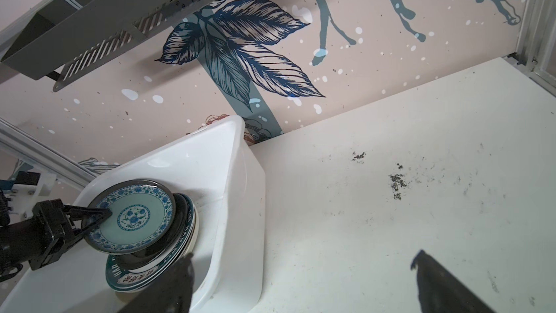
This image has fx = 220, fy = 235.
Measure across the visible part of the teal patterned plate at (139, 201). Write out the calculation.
Physical size: about 13.8 cm
Edge pixels: (126, 253), (135, 180)
Apparent size = sqrt((135 - 126)^2 + (253 - 180)^2) = 74 px
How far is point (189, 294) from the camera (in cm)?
9.1
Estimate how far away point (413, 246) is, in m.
0.316
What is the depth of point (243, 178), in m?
0.362
